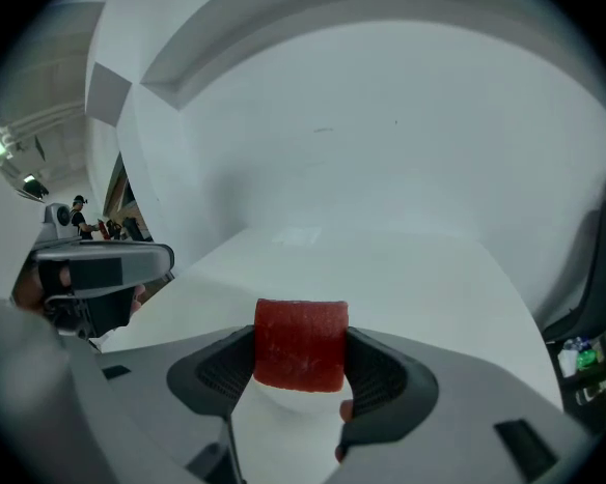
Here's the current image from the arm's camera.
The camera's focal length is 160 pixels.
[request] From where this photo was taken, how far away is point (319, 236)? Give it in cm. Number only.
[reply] 42.9
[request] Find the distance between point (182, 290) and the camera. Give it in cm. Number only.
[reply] 31.4
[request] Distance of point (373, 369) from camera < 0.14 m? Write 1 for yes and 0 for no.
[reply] 1
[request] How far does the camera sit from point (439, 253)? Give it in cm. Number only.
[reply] 28.2
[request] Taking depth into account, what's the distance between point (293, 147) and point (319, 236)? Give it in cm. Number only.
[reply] 25.4
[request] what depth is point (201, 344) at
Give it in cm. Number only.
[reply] 6.7
